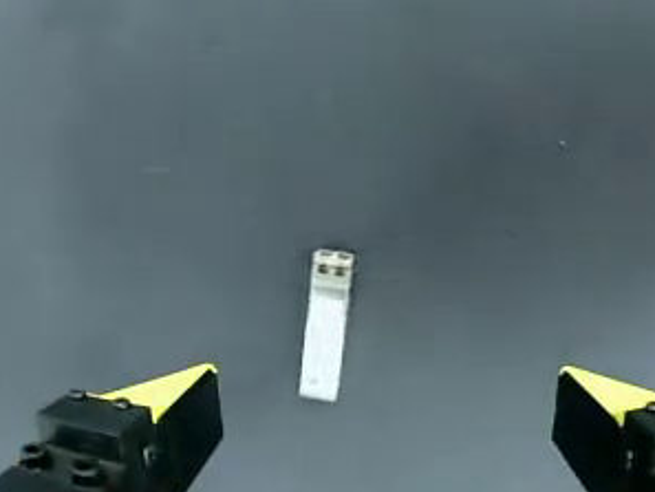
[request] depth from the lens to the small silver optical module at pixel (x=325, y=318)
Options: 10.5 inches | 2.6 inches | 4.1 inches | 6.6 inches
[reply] 6.6 inches
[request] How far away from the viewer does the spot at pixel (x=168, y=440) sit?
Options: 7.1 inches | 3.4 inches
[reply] 3.4 inches
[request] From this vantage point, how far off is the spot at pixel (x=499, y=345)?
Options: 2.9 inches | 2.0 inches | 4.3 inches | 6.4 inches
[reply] 6.4 inches
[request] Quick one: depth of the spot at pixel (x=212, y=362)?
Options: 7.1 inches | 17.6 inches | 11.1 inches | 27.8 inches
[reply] 7.1 inches
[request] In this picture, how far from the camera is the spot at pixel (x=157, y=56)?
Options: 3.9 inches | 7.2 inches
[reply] 7.2 inches
